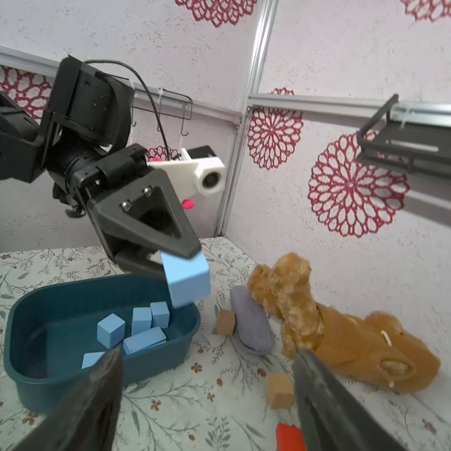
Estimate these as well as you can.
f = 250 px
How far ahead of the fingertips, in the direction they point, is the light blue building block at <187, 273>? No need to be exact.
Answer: Estimated 8 centimetres.
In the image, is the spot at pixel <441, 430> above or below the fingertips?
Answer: The spot at pixel <441, 430> appears below the fingertips in the image.
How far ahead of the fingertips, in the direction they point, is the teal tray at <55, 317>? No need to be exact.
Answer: Estimated 23 centimetres.
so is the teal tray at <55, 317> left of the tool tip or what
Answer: yes
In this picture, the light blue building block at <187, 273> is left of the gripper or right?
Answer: Left, I think.
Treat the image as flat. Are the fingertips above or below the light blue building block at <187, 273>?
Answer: The fingertips appear below the light blue building block at <187, 273> in the image.
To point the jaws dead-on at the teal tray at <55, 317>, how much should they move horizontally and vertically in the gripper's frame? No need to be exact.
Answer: The gripper should go 25 centimetres left and 22 centimetres down.
